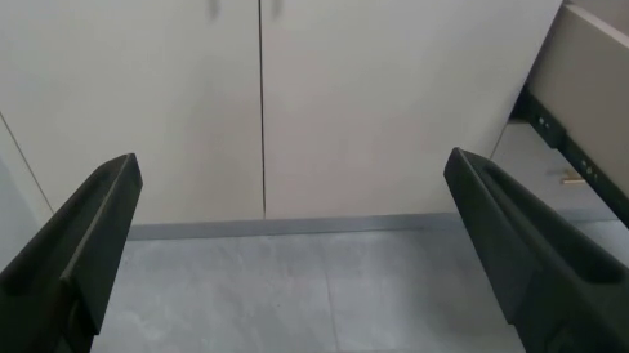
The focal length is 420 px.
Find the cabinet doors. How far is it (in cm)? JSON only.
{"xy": [266, 76], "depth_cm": 63.5}
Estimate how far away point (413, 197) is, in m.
0.852
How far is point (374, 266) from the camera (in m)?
0.928
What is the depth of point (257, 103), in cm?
66.8
